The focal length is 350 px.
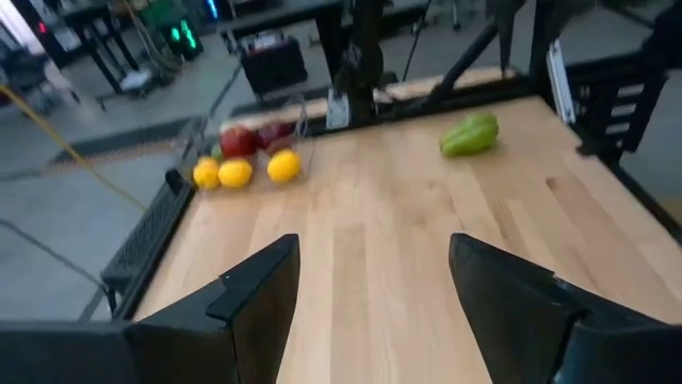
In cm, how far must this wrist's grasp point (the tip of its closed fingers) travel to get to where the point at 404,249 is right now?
39.2

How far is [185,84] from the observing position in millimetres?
4022

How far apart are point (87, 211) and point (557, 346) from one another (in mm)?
2980

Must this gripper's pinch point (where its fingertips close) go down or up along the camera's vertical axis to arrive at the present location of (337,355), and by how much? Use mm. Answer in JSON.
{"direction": "down", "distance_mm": 165}

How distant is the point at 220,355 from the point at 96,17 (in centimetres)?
498.5

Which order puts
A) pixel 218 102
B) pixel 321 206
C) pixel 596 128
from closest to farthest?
1. pixel 321 206
2. pixel 596 128
3. pixel 218 102

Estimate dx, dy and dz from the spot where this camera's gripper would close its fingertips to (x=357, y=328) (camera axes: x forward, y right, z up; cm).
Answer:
(30.6, 0.7, -14.0)

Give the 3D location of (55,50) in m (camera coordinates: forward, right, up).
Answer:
(4.295, -3.614, 1.821)

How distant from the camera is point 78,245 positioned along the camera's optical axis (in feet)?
7.006

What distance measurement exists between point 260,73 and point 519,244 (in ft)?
10.536

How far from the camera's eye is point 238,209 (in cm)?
64.0

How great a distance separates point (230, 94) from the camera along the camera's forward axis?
3.498 metres

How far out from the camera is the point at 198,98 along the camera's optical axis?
3.611m

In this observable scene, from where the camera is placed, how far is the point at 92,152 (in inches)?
124.68

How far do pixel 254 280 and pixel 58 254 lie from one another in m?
2.704

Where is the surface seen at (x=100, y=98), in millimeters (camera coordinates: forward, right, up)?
(4252, -3021, 1206)

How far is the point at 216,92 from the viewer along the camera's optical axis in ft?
11.918

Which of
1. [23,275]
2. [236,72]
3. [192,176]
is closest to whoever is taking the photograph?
[192,176]

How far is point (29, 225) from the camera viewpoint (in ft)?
7.986

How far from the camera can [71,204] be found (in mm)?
2543

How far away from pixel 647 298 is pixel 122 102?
15.935 feet

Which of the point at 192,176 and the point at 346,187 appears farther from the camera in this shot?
the point at 192,176

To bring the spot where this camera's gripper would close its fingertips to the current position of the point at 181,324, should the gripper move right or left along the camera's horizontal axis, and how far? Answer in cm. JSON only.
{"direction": "left", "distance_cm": 3.7}

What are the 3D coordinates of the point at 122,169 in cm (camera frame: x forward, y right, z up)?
(278.5, -180.1, 21.6)

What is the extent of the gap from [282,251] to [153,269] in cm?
56.5

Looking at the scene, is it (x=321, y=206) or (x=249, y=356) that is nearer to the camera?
(x=249, y=356)

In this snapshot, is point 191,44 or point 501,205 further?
point 191,44
